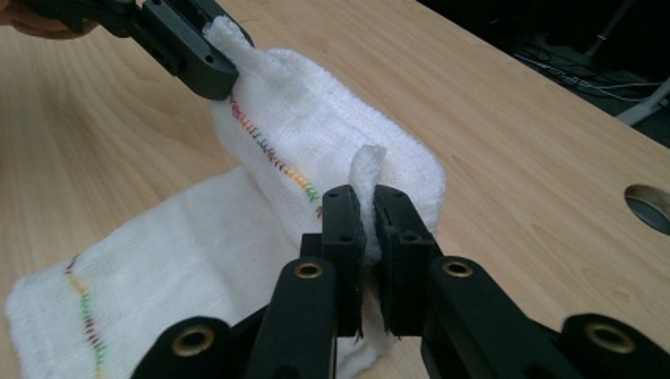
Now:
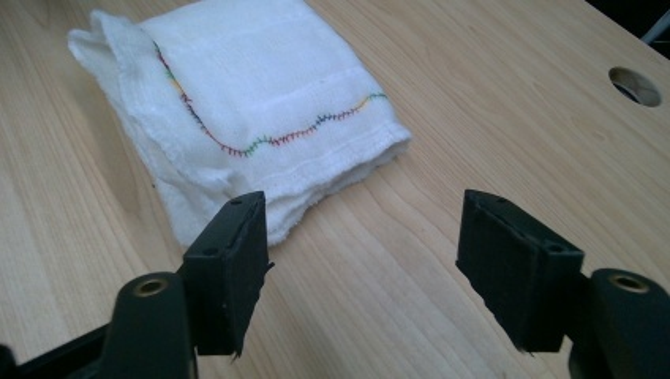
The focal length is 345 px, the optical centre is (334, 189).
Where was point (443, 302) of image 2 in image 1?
out of view
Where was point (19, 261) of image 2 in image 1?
out of view
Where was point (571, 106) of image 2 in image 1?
[581, 252]
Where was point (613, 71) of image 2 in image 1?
[631, 189]
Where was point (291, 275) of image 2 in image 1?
out of view
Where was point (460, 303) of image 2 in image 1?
out of view
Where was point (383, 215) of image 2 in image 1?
out of view
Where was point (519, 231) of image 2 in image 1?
on the gripper
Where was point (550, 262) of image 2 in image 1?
on the gripper
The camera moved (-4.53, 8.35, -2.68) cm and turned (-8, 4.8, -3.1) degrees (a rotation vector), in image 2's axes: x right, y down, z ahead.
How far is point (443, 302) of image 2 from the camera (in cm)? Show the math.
Same point in image 1: out of view, so can't triangulate
Depth by eye ≈ 16.8 cm
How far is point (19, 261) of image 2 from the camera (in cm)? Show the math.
Same point in image 1: out of view, so can't triangulate
Depth by eye ≈ 14.0 cm
